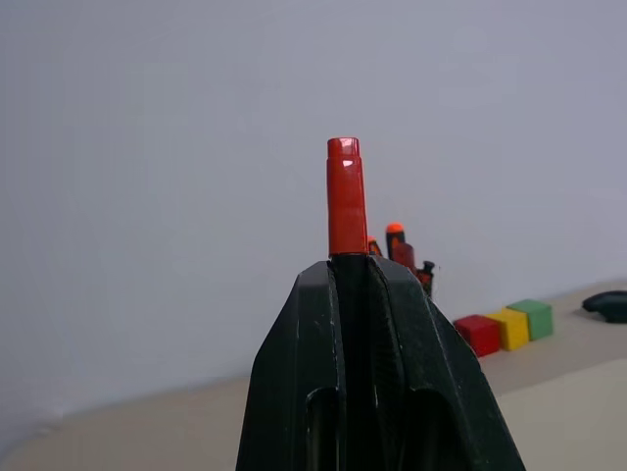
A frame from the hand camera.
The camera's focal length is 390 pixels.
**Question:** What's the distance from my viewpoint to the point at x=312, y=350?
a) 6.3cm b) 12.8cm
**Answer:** a

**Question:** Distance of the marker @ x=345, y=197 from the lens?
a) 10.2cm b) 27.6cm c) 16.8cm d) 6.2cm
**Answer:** a

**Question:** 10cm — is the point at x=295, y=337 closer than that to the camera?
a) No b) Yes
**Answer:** b

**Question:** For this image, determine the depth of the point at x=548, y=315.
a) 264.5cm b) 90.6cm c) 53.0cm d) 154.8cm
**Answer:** c

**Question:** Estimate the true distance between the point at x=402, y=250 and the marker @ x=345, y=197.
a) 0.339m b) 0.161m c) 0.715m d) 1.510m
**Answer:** a

